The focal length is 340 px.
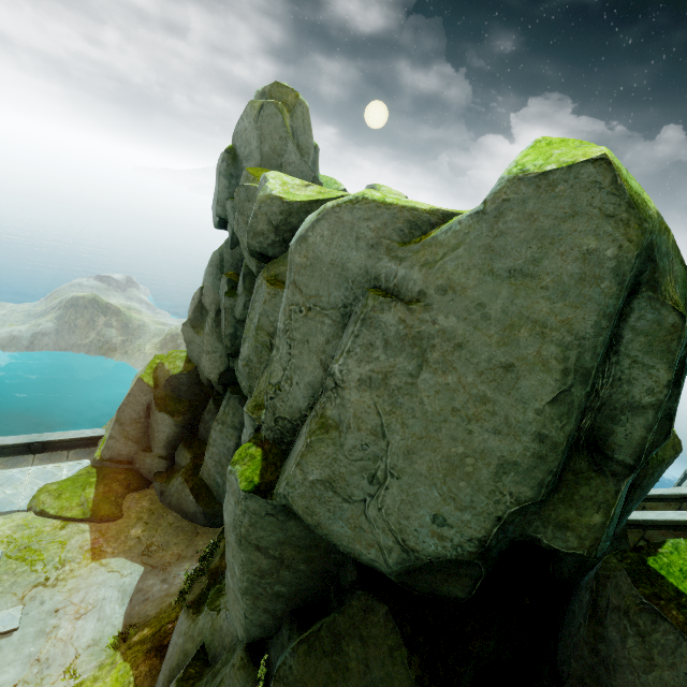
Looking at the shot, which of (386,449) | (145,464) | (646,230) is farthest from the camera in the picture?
(145,464)

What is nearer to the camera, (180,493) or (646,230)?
(646,230)

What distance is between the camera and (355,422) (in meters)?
4.20

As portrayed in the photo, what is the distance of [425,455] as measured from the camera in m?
3.88

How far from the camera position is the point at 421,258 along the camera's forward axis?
3869mm

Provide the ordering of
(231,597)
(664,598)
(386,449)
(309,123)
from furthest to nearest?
(309,123), (231,597), (664,598), (386,449)

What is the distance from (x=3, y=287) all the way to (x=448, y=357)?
108 metres

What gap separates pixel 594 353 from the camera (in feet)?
10.6

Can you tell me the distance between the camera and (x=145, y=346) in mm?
50875

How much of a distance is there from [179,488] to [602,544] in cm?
1845

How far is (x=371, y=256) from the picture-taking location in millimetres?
4375

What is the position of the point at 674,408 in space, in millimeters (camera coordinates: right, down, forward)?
(3973, 779, 4121)

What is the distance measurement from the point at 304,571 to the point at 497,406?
421 cm

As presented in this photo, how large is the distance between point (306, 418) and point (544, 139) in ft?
15.4

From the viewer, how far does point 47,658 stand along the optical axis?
11.6 meters

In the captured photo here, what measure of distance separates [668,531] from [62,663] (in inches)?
795

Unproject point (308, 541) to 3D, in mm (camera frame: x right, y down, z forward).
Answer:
(-531, 3016, 5230)

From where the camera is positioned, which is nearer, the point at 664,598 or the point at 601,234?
the point at 601,234

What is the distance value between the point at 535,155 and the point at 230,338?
1349 cm

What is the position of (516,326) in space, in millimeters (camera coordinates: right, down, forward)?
(1744, -167, 3455)

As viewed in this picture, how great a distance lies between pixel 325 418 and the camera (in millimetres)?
4586

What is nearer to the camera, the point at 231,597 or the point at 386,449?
the point at 386,449

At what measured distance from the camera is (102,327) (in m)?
50.1
